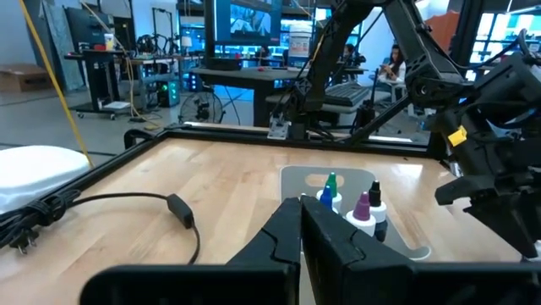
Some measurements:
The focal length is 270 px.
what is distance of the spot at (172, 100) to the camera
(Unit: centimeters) 439.7
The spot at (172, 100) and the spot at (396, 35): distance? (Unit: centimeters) 440.9
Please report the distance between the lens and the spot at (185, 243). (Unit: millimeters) 361
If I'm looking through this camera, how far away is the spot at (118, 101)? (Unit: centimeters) 402.1
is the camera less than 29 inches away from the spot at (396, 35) Yes.
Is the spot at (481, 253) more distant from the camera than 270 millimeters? Yes.
